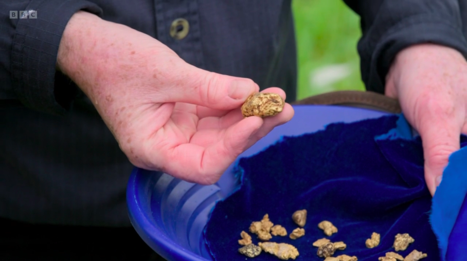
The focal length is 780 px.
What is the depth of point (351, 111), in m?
0.62
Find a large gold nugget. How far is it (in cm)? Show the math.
Pixel: (262, 105)
Endpoints: (241, 108), (284, 102)
Size in pixels = √((284 − 241)² + (108 − 102)²) = 43 px
Actual size ≈ 2.9 cm
Distance = focal length × actual size / size in pixels = 780 × 2.9 / 43 = 52.6 cm
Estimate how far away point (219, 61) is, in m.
0.65
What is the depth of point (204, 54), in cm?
64.2
